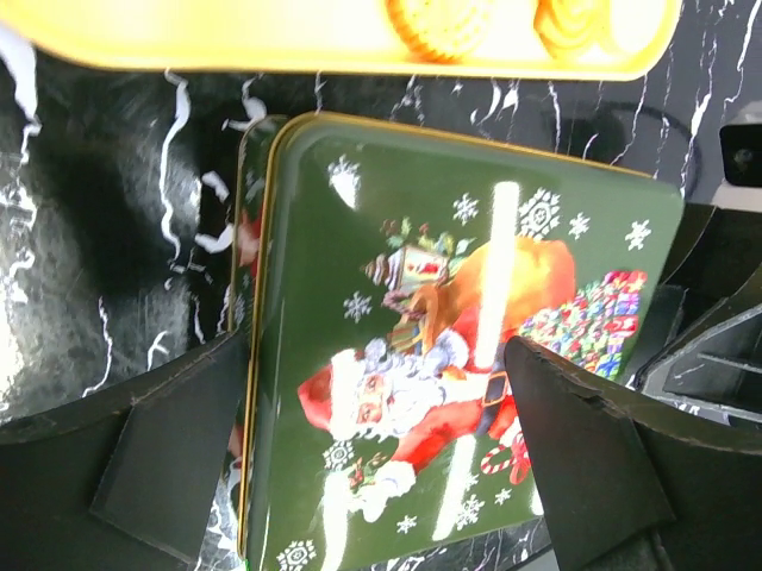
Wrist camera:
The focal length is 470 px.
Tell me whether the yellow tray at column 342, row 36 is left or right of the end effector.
Left.

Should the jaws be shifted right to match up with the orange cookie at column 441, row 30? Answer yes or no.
Yes.

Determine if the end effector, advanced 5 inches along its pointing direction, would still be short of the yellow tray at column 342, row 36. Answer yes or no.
No.

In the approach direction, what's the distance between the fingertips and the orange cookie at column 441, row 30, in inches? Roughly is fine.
4 inches.

